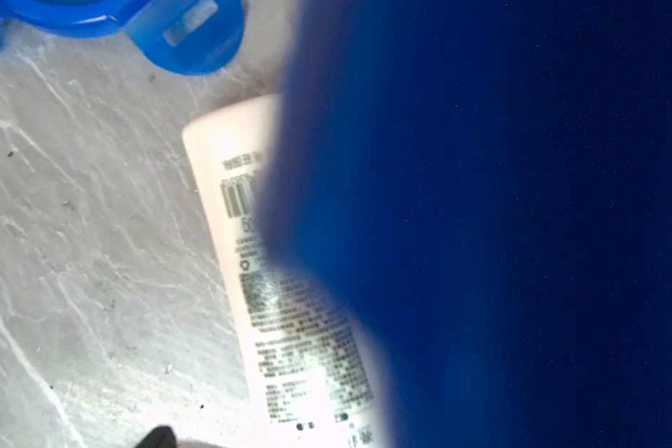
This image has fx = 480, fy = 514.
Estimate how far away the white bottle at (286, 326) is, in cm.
13.3
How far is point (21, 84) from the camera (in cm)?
15.6
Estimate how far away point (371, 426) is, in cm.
13.3
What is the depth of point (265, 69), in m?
0.153
